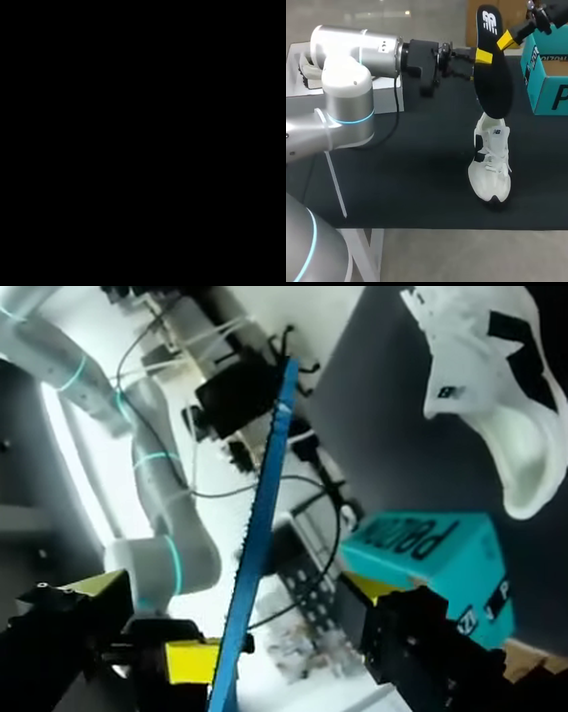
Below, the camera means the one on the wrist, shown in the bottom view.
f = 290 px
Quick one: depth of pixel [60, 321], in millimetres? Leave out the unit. 2735
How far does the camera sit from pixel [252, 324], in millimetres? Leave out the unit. 2480
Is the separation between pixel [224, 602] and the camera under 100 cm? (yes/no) no
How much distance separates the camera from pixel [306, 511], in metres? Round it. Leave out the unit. 3.20
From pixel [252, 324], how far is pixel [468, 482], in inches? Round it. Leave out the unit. 109
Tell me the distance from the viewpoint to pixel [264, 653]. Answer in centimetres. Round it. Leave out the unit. 311
